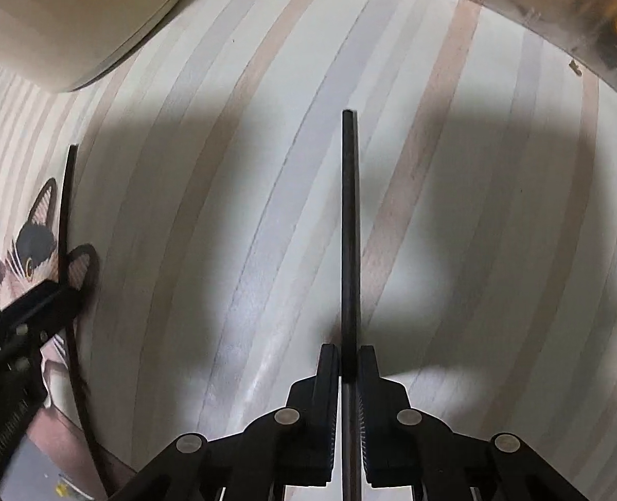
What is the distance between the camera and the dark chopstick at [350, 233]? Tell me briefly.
10.5 cm from the camera.
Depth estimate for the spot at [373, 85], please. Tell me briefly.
Roughly 10.4 cm from the viewpoint.
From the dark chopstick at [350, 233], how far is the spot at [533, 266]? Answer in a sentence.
They're about 6.8 cm apart.
